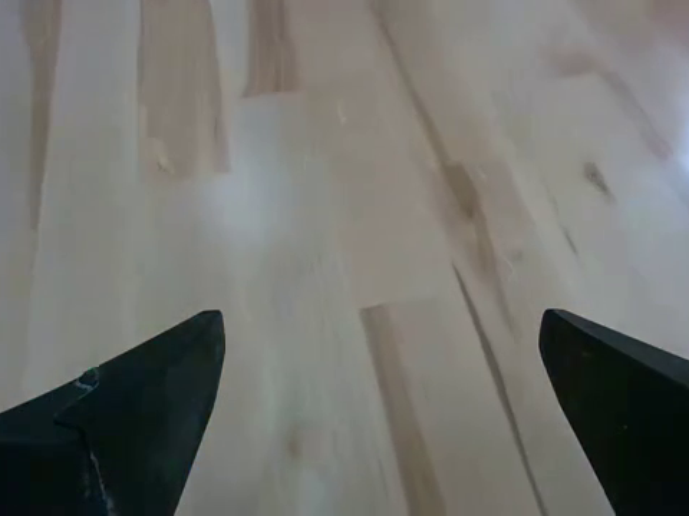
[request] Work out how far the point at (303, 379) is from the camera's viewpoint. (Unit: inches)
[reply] 7.0 inches
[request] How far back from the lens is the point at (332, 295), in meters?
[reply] 0.193 meters
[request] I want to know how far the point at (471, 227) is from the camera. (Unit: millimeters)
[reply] 210 millimeters
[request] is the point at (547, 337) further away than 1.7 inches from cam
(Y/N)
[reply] Y
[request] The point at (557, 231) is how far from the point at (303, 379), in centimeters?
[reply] 13.0 centimeters
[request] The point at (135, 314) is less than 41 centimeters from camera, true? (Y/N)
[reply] Y
